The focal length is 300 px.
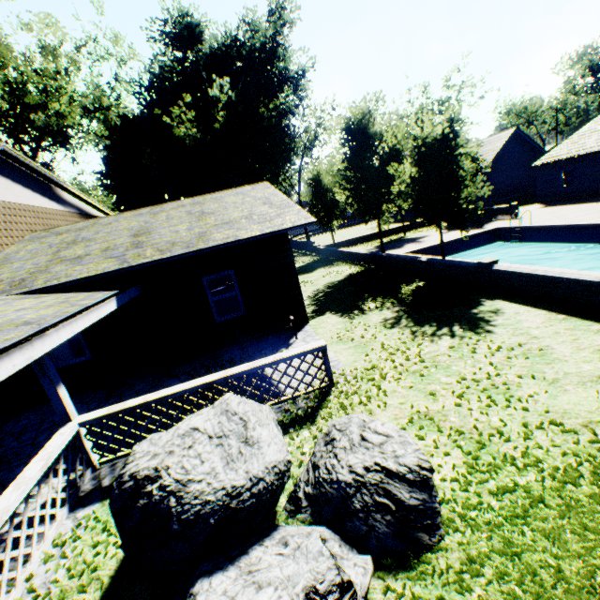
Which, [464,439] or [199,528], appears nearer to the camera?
[199,528]

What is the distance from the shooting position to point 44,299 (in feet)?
21.9

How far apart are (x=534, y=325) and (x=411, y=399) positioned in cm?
400

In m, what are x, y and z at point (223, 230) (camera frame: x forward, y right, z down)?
(9.17, -2.34, -2.14)

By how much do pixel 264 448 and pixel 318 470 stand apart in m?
0.87

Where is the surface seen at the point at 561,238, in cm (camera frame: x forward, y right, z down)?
(1705, 1484, -349)

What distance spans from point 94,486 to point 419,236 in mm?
25700

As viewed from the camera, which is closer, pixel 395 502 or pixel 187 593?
pixel 187 593

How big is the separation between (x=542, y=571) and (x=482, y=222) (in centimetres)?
2415

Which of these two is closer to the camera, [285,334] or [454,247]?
[285,334]

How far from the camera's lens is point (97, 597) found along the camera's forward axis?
350cm

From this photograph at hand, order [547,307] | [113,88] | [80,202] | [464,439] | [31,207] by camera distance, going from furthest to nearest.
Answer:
1. [113,88]
2. [80,202]
3. [31,207]
4. [547,307]
5. [464,439]

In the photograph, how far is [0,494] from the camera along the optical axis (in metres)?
5.69

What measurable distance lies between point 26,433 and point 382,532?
9.24 metres

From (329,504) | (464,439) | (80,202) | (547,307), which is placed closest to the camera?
(329,504)

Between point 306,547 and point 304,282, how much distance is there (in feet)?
50.8

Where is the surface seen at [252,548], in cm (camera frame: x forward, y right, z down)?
(312, -49, 259)

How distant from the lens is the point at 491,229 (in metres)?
20.8

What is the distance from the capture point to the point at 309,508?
3838 mm

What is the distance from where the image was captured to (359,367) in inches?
281

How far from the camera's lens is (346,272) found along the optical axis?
18.1 m

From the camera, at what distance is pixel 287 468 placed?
12.3 feet

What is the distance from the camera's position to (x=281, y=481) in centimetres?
361
